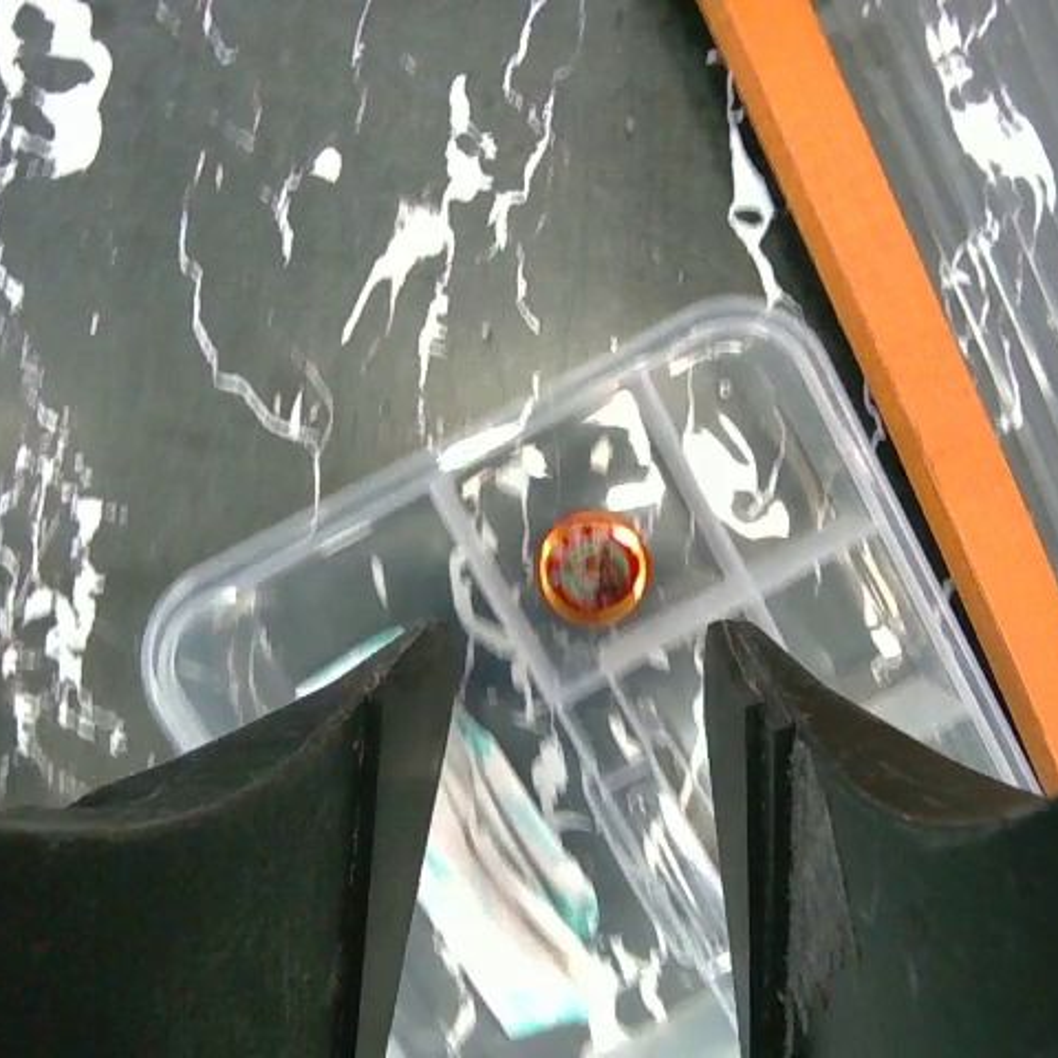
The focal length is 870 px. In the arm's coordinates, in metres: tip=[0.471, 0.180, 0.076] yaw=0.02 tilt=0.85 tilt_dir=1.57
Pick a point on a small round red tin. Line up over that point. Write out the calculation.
Small round red tin: pixel (596, 567)
Where the gripper would land: (577, 604)
Error right in the image ≈ 0.004 m
Error up in the image ≈ 0.009 m
Image right, in the arm's axes = (cos(yaw), sin(yaw)) = (cos(0.02), sin(0.02)) = (1.000, 0.020)
Image up, in the arm's axes = (-sin(yaw), cos(yaw)) = (-0.020, 1.000)
Move = error right * image right + error up * image up = 0.004 * (1.000, 0.020) + 0.009 * (-0.020, 1.000) = (0.004, 0.009) m
Target = tip + move = (0.471, 0.180) + (0.004, 0.009) = (0.475, 0.189) m
Length of the move = sqrt(0.004^2 + 0.009^2) = 0.010 m
Already lined up (within 0.02 m)? 0.010 < 0.02, so yes
